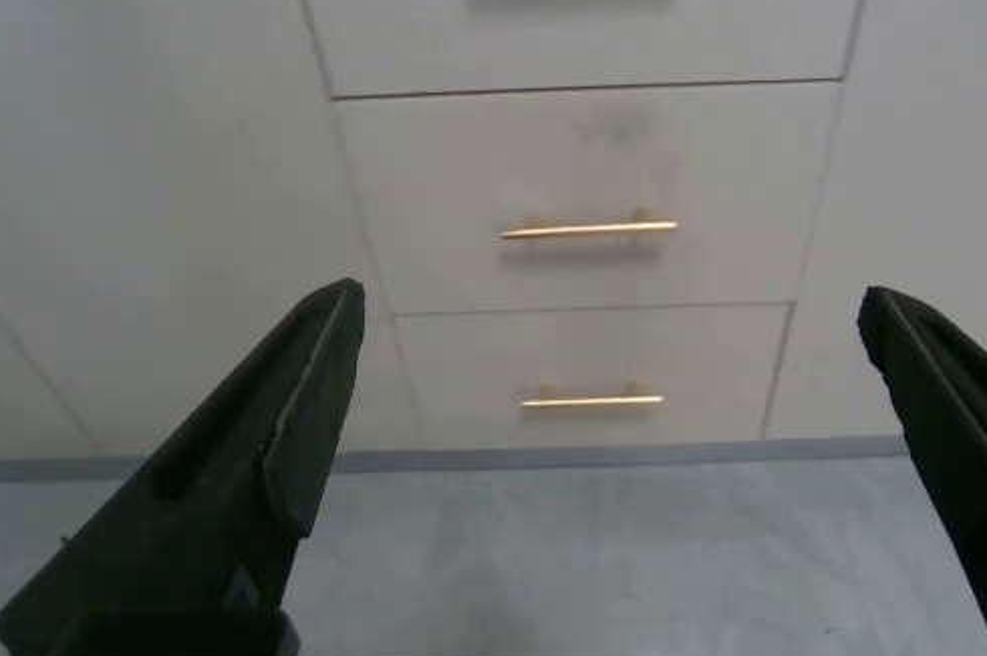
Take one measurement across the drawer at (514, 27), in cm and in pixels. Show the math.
Actual size ≈ 40.8 cm
Opposite edges: (317, 27), (849, 27)
Size in pixels = 849 − 317 = 532 px
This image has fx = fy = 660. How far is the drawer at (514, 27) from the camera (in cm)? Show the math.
Distance from the camera = focal length × actual size ÷ size in pixels = 660 × 40.8 ÷ 532 = 50.6 cm
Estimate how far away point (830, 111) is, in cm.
55.6
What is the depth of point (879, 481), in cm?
86.3
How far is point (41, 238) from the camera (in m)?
0.628
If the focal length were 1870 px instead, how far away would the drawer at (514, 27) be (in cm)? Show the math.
Distance from the camera = focal length × actual size ÷ size in pixels = 1870 × 40.8 ÷ 532 = 143.4 cm
